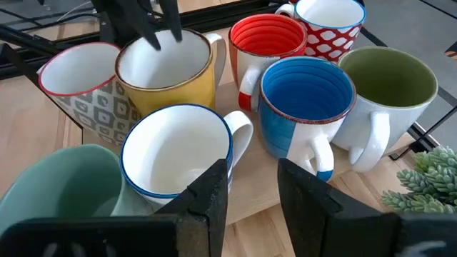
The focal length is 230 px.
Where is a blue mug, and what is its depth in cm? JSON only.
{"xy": [307, 107], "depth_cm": 26.3}
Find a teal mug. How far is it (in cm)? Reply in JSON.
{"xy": [50, 188], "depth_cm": 19.4}
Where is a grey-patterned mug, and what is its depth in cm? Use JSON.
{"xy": [75, 86], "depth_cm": 26.1}
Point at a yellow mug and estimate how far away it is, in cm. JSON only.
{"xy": [168, 68], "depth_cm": 25.8}
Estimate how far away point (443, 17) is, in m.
2.034
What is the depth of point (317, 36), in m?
0.274
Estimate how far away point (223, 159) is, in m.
0.105
